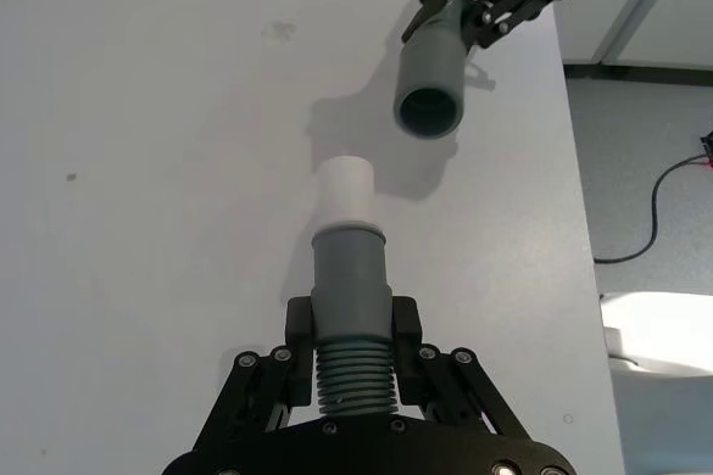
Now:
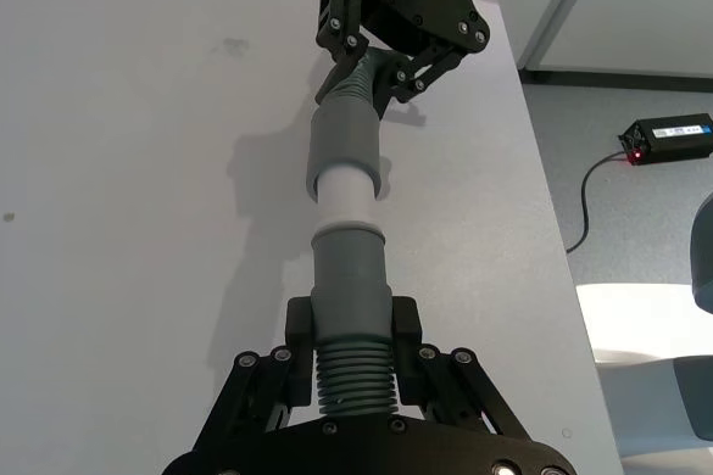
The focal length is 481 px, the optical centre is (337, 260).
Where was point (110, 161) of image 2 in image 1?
[161, 132]
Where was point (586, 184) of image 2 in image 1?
[659, 188]
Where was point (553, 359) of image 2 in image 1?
[564, 347]
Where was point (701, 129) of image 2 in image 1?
out of view
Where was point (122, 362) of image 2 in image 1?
[156, 312]
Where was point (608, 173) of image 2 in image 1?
[685, 177]
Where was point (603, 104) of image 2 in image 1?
[687, 103]
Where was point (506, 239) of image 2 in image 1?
[529, 226]
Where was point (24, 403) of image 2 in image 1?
[72, 339]
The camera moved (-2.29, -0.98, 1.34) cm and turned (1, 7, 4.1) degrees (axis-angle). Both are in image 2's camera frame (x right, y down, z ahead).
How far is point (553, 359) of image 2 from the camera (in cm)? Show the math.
Match in image 1: (564, 347)
Lens distortion: small
Without the rotation = (564, 347) rotated by (-1, -7, -4.1) degrees = (502, 338)
Parallax in x = 502 - 553 = -51 px
Pixels from centre = 502 - 337 = 165 px
Depth = (focal length * move right - pixels from centre * move ahead) / parallax = (481 * (-2.29) - 165 * 1.34) / (-51) = (-1101.49 - 221.1) / (-51) = -1322.59 / (-51) = 25.9 cm
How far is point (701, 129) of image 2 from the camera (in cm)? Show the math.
Match in image 1: out of view, so can't triangulate
Depth ≈ 132.8 cm
